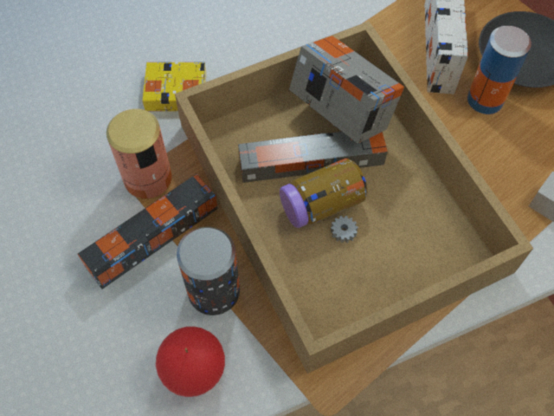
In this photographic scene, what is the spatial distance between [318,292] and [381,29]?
0.454 metres

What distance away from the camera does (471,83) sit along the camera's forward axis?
1.048 metres

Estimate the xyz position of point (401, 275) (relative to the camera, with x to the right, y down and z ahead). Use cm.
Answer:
(15.9, 8.6, 89.7)

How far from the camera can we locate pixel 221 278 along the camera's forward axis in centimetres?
77.8

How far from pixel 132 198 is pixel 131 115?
134 millimetres

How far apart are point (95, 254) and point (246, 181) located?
22.4cm

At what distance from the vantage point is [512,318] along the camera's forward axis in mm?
1727

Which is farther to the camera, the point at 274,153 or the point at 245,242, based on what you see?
the point at 274,153

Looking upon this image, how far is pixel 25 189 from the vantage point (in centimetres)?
96.1

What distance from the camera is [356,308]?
0.875m

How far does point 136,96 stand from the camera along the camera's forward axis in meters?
1.037

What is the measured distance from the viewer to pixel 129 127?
86.0 cm

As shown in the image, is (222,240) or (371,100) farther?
(371,100)

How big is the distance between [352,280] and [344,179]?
0.422 feet

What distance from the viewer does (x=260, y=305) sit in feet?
2.887

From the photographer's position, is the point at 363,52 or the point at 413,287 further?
the point at 363,52

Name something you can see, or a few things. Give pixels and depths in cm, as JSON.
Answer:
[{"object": "gear", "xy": [341, 233], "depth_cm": 91.2}]

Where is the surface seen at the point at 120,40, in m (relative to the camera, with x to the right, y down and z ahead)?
(-0.243, -0.260, 1.088)
